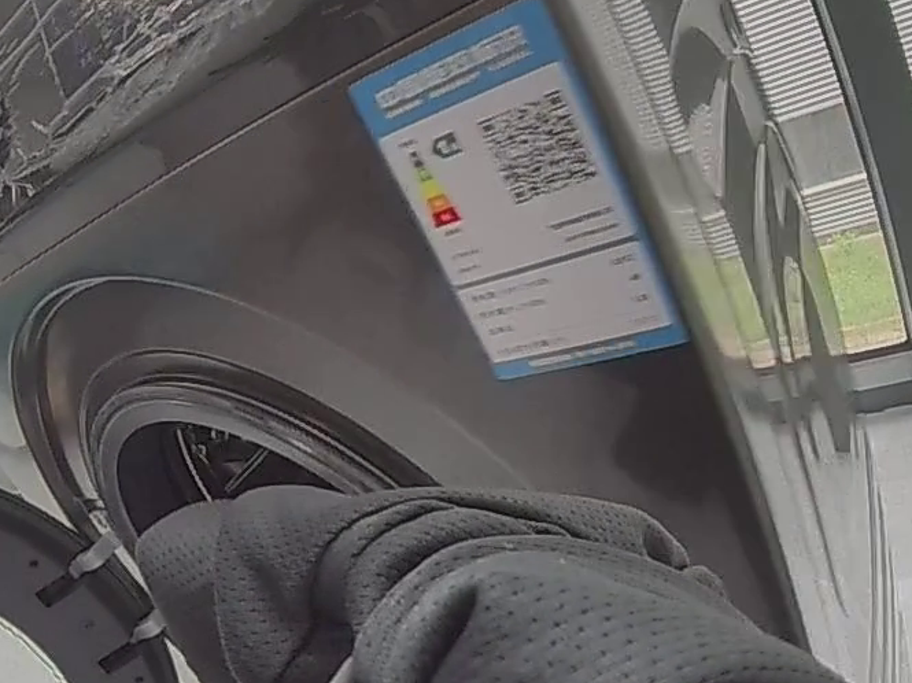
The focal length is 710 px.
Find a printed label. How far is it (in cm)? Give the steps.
Pixel: (484, 128)
Edges: (444, 39), (587, 362)
Size in the image = √((587 − 444)² + (362 − 39)²) = 353 px
Actual size ≈ 10.6 cm
Depth = focal length × actual size ÷ size in the image = 710 × 10.6 ÷ 353 = 21.3 cm
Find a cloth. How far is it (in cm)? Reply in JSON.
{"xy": [531, 648], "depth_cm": 7.1}
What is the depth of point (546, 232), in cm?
20.4
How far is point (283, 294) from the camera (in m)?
0.267
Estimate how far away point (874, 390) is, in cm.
86.8
